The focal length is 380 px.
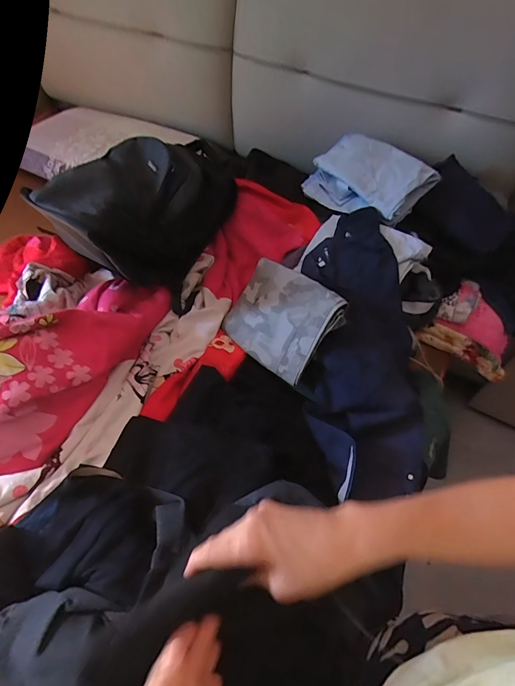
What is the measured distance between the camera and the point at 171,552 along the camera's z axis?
1.647ft

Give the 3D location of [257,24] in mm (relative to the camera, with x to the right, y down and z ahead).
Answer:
(-1, -879, 1059)

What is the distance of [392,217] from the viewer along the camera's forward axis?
2.956 ft

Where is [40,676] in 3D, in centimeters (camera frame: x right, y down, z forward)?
(-25.4, 39.1, 44.9)

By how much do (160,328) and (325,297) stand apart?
383mm

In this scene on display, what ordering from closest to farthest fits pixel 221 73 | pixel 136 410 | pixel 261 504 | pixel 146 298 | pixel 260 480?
pixel 261 504 < pixel 260 480 < pixel 136 410 < pixel 146 298 < pixel 221 73

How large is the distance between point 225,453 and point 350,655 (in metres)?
0.335

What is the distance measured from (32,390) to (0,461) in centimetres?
13.5

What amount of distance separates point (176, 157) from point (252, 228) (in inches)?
9.70

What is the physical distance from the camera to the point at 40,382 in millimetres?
661

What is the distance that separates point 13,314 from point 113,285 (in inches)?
7.94

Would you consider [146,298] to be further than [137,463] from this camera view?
Yes

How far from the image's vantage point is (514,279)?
3.184ft

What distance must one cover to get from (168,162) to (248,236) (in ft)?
0.861

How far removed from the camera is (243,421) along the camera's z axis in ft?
2.337

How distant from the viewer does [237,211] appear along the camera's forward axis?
99.9 cm

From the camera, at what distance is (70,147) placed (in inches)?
48.76

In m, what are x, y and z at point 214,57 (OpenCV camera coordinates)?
(-0.123, -0.818, 1.099)

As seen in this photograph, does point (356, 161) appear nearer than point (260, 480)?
No

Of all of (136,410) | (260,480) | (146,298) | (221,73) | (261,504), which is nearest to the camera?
(261,504)

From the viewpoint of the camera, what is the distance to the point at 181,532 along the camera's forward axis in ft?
1.763

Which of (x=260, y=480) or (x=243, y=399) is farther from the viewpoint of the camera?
(x=243, y=399)

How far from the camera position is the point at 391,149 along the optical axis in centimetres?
95.0
